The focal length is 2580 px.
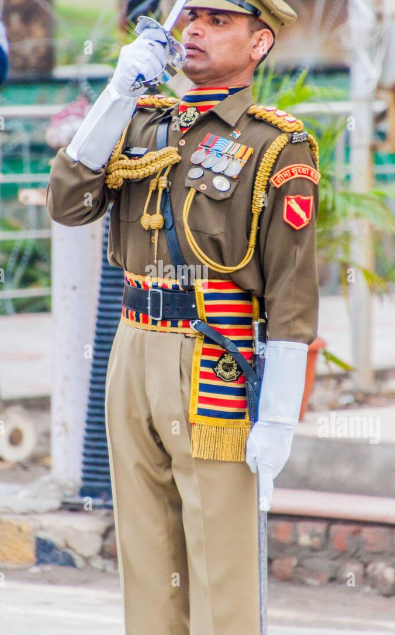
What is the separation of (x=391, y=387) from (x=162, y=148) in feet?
27.8

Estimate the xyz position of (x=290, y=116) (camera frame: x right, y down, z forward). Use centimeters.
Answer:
(24, -52, 674)

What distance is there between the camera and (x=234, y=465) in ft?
21.8

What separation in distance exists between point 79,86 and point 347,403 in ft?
24.8

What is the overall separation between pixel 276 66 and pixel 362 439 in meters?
11.5

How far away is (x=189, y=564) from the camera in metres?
6.76

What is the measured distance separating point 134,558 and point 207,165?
1.06 meters

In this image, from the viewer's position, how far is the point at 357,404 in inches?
548

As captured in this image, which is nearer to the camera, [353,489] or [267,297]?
[267,297]

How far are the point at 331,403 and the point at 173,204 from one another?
7.36m

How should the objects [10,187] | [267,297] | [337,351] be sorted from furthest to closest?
1. [10,187]
2. [337,351]
3. [267,297]

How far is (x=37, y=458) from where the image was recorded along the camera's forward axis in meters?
12.7

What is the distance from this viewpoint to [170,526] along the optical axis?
6761mm

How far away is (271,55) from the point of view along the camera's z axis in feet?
59.7

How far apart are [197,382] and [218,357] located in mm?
86

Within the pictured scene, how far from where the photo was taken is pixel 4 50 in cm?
1142

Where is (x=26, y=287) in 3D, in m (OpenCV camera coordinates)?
(-1.34, -0.23, 20.13)

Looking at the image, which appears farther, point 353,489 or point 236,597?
point 353,489

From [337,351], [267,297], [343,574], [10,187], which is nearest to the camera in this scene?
[267,297]

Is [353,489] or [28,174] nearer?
[353,489]

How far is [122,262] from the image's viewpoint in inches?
273

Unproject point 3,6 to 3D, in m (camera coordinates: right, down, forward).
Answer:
(-1.54, -2.47, 20.48)

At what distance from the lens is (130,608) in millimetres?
6851
